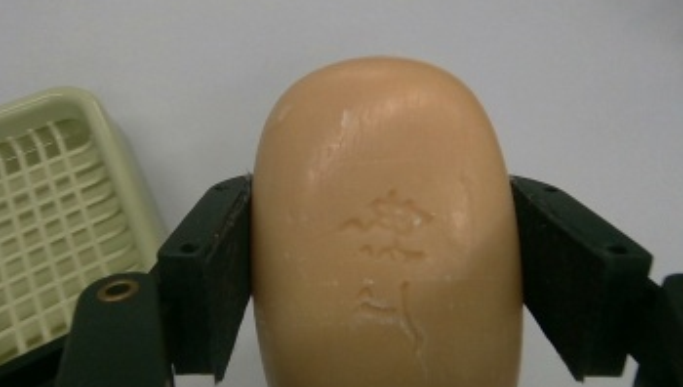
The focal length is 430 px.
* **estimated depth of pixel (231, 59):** 24.8 cm
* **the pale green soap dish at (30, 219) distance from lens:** 17.9 cm
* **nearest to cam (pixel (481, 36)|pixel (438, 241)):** pixel (438, 241)
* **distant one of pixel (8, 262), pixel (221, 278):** pixel (8, 262)
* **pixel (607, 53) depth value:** 27.0 cm
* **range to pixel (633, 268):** 6.6 cm
